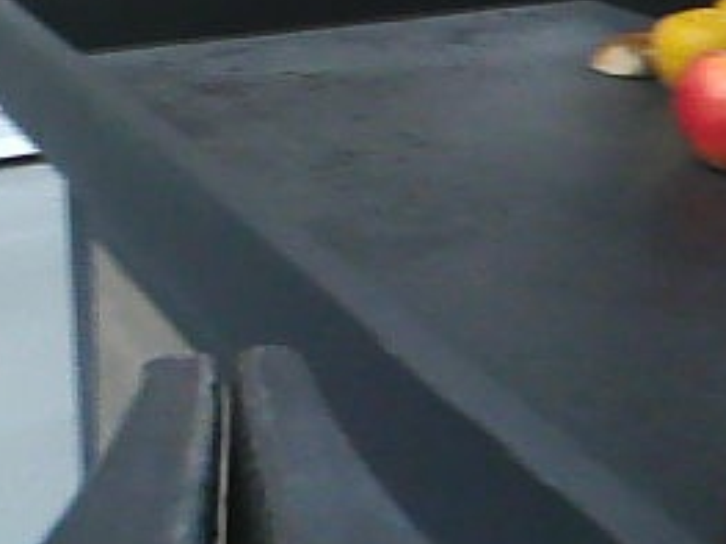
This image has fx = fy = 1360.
black display table pixel: (445, 180)
measured depth of the point at (401, 178): 1028 mm
